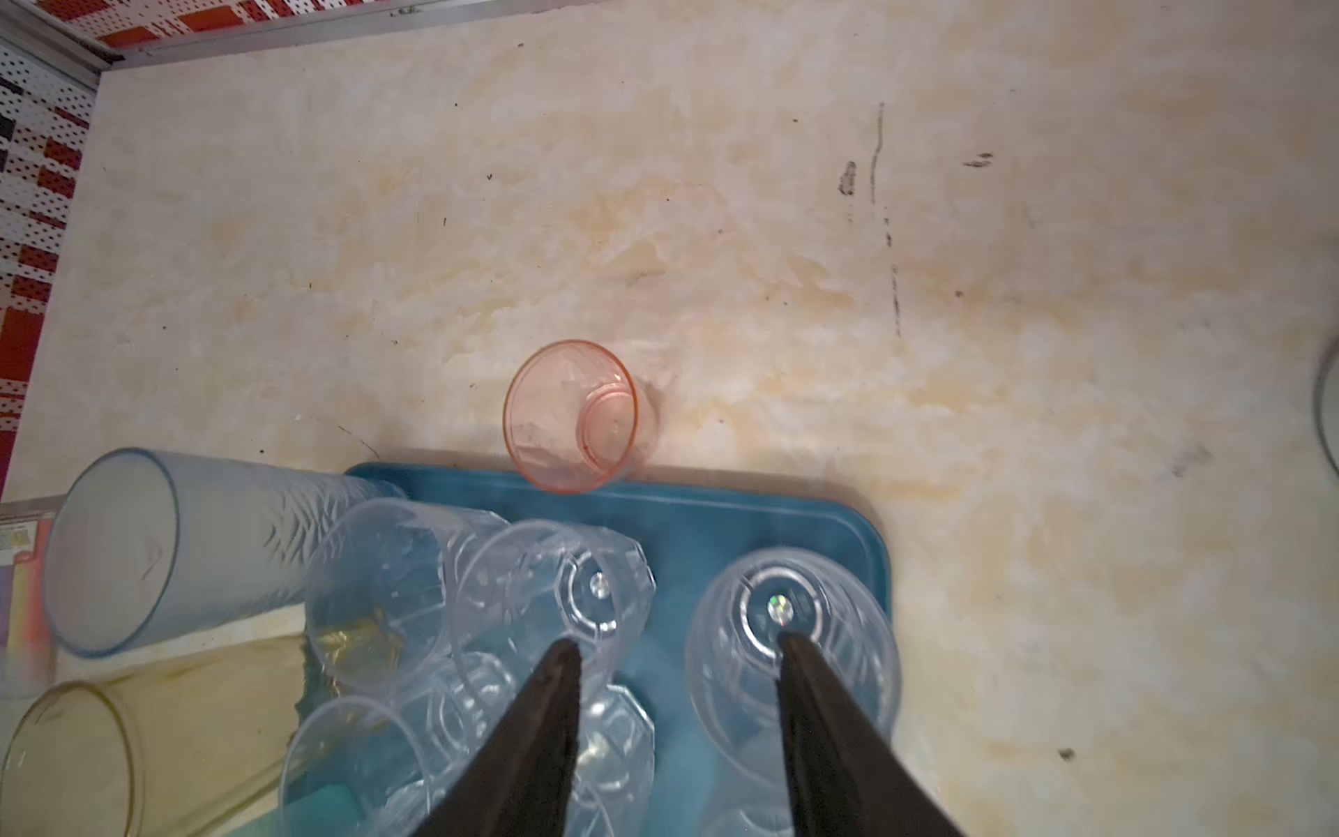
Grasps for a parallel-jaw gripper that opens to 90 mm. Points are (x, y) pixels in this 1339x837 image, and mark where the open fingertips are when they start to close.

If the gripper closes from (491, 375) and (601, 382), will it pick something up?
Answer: Yes

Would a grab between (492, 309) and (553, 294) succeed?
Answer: No

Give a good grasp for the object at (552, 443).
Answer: [[499, 450], [564, 422]]

